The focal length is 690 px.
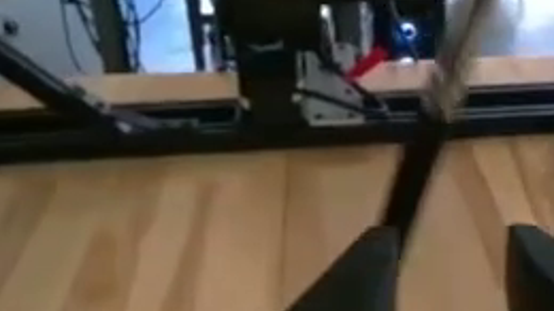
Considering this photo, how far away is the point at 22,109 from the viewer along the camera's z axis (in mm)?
692

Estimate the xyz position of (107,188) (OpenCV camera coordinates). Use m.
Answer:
(-0.134, 0.027, 0.597)

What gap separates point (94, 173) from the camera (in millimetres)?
620

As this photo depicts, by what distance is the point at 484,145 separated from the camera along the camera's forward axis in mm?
599

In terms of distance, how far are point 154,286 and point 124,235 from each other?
67mm

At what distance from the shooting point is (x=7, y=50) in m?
0.605

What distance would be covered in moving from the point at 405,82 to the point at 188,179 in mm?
242

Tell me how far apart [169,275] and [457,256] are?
0.648 ft

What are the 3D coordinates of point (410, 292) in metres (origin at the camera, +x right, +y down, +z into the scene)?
(0.088, 0.090, 0.446)

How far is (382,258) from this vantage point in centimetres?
9.0

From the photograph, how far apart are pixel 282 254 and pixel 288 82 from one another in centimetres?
18.1

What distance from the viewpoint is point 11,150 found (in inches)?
25.54

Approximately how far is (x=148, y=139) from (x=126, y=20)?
45.77 inches

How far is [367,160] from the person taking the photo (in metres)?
0.598

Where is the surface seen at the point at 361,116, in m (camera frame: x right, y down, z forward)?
(0.079, -0.036, 0.629)

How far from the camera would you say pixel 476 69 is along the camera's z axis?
72.1 cm

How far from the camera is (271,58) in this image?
60.9 cm
